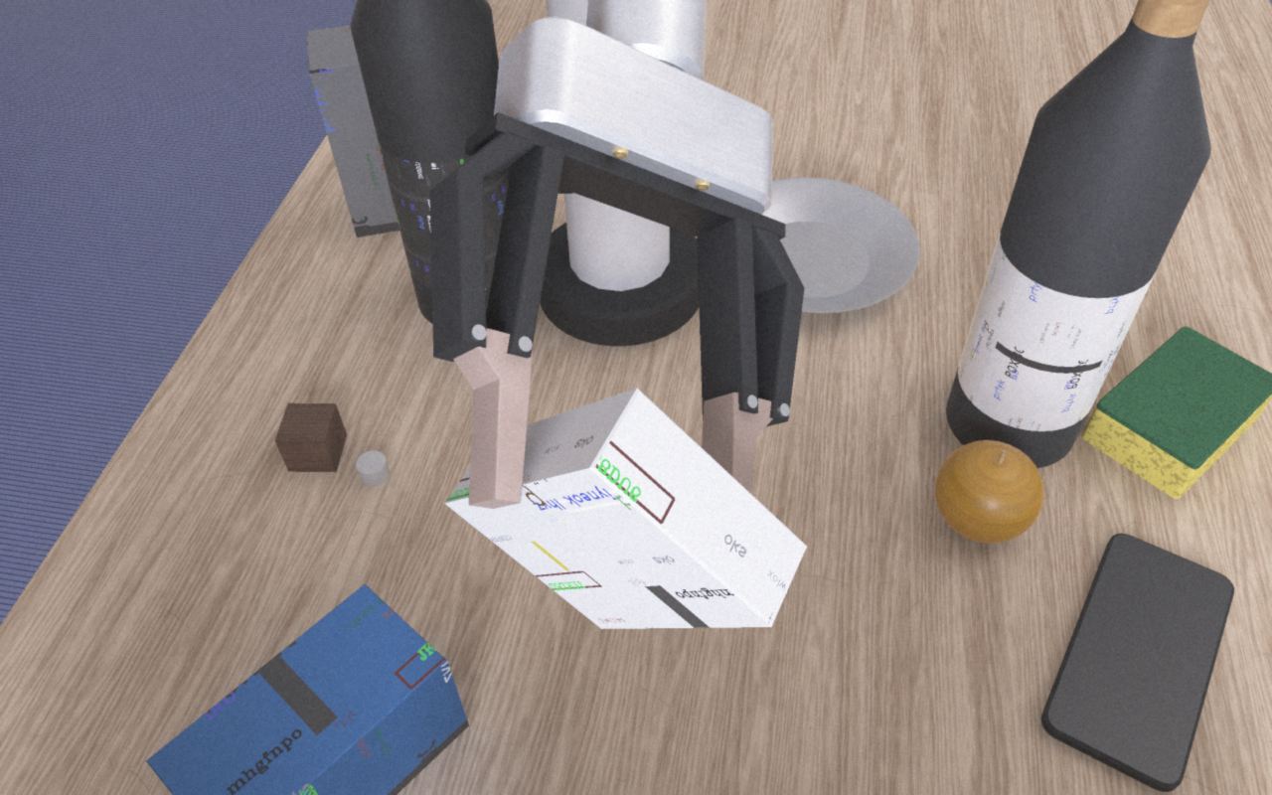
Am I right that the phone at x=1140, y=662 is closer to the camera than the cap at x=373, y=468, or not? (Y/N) Y
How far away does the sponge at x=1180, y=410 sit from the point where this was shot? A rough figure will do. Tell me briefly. Measured from the camera, the sponge at x=1180, y=410 is 664 mm away.
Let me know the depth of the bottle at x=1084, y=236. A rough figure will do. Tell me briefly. The camera is separated from the bottle at x=1084, y=236 by 540 mm.
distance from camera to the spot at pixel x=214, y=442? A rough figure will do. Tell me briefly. The spot at pixel x=214, y=442 appears at a camera distance of 713 mm.
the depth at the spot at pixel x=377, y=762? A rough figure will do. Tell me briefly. The z-distance from the camera to the spot at pixel x=377, y=762 is 511 mm.
